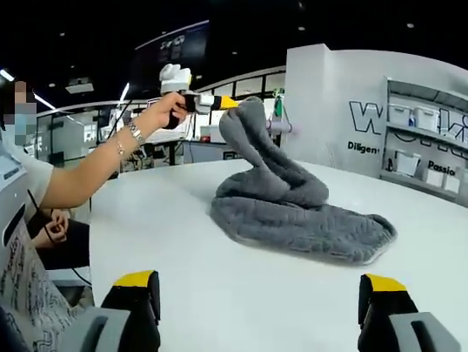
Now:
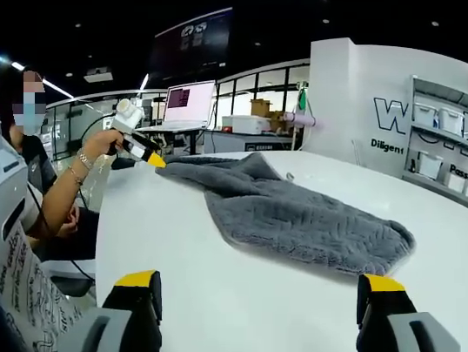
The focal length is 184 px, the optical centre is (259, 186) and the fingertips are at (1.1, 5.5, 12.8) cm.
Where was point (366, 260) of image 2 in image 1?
[354, 246]
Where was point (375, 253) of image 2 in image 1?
[361, 241]
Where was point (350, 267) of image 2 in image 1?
[341, 252]
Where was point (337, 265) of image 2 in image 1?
[330, 251]
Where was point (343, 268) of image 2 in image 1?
[335, 253]
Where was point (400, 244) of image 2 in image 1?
[383, 233]
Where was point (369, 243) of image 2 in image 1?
[356, 233]
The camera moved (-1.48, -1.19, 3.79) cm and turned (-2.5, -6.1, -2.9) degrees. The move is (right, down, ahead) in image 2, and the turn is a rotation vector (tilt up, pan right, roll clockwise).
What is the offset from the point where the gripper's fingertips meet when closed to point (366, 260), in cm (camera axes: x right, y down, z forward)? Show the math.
Match in image 1: (354, 246)
Lens distortion: too large to triangulate
Depth by eye ≈ 20.1 cm
Right of the camera ≈ 14.3 cm
Down from the camera ≈ 9.7 cm
Offset = (right, down, depth) − fingertips = (14.3, 9.7, 20.1) − (1.1, 5.5, 12.8) = (13.2, 4.2, 7.3) cm
Between the fingers? no
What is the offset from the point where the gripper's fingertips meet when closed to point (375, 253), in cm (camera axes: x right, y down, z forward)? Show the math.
Match in image 1: (361, 241)
Lens distortion: too large to triangulate
Depth by eye ≈ 21.2 cm
Right of the camera ≈ 16.5 cm
Down from the camera ≈ 9.4 cm
Offset = (right, down, depth) − fingertips = (16.5, 9.4, 21.2) − (1.1, 5.5, 12.8) = (15.4, 3.9, 8.4) cm
Between the fingers? no
